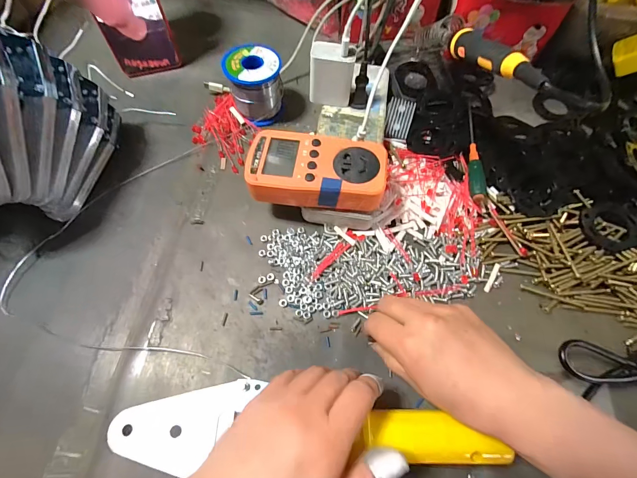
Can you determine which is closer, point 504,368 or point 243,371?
point 504,368

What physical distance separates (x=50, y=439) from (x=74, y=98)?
0.29m

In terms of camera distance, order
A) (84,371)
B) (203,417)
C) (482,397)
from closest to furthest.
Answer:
(482,397) < (203,417) < (84,371)

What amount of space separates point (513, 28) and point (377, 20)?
187mm

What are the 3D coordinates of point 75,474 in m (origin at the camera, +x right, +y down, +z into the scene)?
(-0.180, 0.174, 0.232)

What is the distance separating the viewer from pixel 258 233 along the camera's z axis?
0.33 m

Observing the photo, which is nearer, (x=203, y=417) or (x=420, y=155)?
(x=203, y=417)

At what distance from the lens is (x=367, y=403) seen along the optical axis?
19.5 centimetres

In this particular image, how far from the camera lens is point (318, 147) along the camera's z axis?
11.62 inches

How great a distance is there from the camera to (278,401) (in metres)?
0.20

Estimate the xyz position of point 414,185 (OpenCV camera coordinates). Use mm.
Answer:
(105, -58, 342)

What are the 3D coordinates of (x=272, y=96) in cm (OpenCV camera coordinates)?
(-5.7, -17.4, 38.3)

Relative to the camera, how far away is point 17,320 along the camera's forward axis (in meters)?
0.28

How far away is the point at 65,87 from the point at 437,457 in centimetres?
43.5

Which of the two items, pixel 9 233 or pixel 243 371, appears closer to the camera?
pixel 243 371

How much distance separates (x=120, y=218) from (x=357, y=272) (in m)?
0.25

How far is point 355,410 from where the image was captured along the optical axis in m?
0.19

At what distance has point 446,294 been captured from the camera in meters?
0.30

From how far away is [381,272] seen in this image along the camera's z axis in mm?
305

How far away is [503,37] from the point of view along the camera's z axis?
1.365ft

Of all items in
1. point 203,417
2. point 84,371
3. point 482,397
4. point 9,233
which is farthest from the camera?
point 9,233

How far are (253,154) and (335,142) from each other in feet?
0.26

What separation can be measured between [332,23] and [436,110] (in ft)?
0.73
